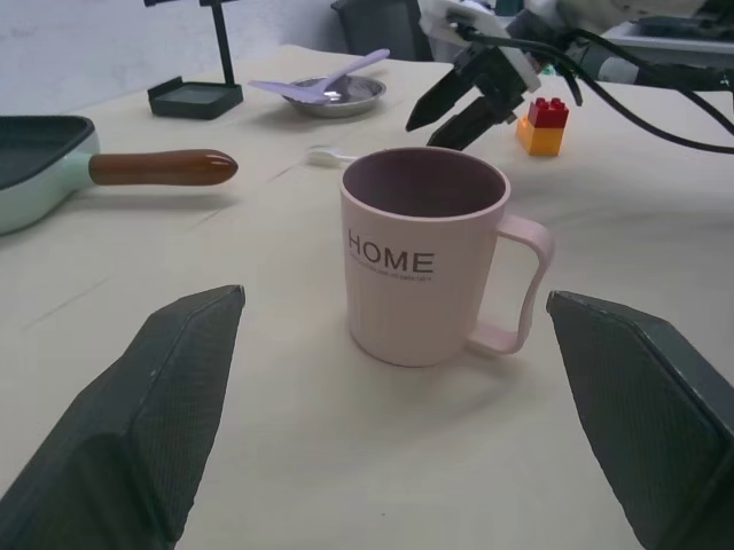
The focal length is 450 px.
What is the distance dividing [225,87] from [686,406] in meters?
0.719

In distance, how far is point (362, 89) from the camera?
62.2 centimetres

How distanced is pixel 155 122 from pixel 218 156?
13.42 inches

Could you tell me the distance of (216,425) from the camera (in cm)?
8.4

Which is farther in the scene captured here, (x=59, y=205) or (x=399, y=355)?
(x=59, y=205)

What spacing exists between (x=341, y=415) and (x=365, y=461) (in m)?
0.028

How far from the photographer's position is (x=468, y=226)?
0.641 feet

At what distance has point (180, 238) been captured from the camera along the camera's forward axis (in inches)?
14.06

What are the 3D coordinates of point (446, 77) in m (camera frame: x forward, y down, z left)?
(0.384, -0.170, -0.068)

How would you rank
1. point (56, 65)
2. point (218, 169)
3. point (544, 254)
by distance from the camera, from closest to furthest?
1. point (544, 254)
2. point (218, 169)
3. point (56, 65)

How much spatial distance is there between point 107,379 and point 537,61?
15.34 inches

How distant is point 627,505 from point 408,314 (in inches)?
5.97

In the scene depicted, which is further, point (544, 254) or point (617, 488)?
point (544, 254)

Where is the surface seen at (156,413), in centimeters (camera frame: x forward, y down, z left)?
(6.1, 1.9, 2.9)

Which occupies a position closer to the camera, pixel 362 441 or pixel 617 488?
pixel 617 488

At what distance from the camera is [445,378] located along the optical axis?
0.239 m

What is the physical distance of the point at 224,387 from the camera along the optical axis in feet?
0.290

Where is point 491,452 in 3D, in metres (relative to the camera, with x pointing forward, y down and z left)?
(0.206, 0.081, -0.057)

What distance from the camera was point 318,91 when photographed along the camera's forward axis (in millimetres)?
569

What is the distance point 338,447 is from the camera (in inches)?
8.29

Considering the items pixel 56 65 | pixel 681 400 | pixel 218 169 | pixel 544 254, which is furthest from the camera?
pixel 56 65

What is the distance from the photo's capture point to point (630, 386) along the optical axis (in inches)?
2.81

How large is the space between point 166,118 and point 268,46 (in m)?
0.323
